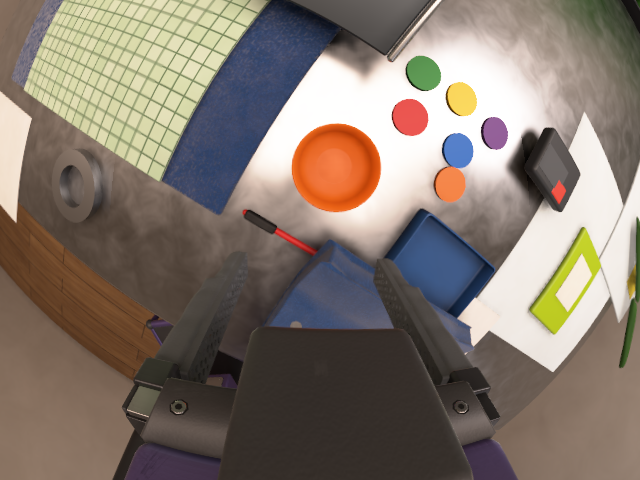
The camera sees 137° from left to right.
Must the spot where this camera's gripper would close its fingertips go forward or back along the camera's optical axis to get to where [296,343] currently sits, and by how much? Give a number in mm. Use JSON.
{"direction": "back", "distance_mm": 124}

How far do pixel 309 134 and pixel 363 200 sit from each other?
0.343 ft

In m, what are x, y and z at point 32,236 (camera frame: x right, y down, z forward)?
(-2.079, -0.025, 1.131)

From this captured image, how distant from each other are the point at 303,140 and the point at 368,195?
10.4 centimetres

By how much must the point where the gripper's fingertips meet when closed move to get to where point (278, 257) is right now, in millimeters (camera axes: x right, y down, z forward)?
(-57, 9, 230)

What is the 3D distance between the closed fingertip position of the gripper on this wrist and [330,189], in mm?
208

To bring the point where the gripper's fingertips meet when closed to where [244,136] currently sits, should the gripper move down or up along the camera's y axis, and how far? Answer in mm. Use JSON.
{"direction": "up", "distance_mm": 154}

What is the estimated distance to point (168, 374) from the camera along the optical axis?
63 mm

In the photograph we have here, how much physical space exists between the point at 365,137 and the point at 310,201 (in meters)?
0.104

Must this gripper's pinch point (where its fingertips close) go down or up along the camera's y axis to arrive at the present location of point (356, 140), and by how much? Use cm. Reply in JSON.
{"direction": "up", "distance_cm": 14.5}

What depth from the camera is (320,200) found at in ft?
1.128

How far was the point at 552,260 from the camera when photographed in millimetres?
429

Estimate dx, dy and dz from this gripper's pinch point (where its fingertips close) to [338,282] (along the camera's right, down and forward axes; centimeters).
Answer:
(2.8, 3.6, 16.5)

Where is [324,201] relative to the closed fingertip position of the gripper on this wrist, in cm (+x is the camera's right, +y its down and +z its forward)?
(1.1, -6.7, 17.8)

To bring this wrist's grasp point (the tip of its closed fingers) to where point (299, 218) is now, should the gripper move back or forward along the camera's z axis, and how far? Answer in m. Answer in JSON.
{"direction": "forward", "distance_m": 0.212}

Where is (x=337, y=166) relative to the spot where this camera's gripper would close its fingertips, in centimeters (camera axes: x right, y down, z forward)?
(2.9, -11.6, 18.3)

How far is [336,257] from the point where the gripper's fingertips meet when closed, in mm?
168

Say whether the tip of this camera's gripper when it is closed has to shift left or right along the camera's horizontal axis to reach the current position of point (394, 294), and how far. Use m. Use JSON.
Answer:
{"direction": "right", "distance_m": 0.043}

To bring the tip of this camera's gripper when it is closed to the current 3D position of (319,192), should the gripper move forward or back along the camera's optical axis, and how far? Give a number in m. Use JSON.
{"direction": "forward", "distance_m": 0.185}

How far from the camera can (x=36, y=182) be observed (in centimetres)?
32.1
